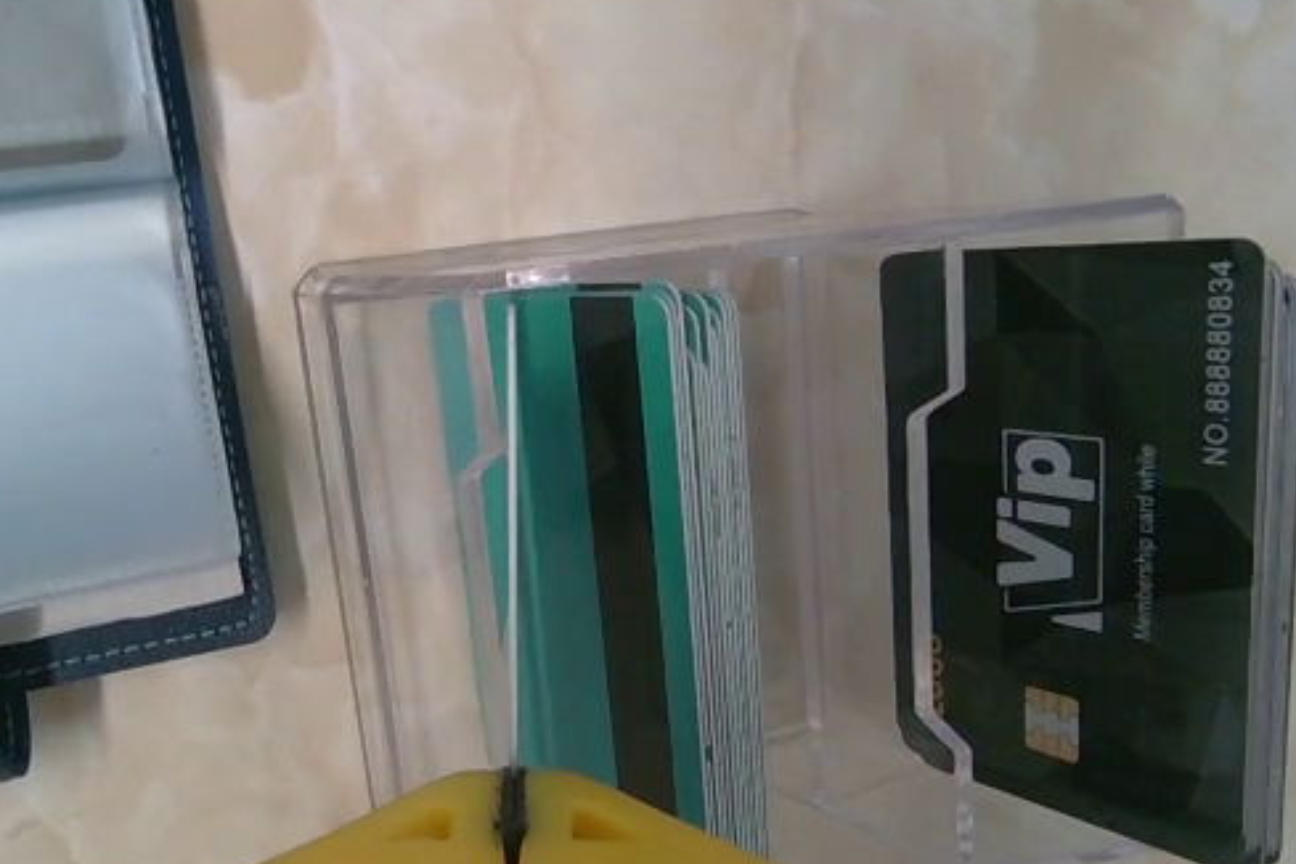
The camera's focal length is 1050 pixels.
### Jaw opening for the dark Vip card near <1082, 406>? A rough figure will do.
Roughly 0.05 metres.

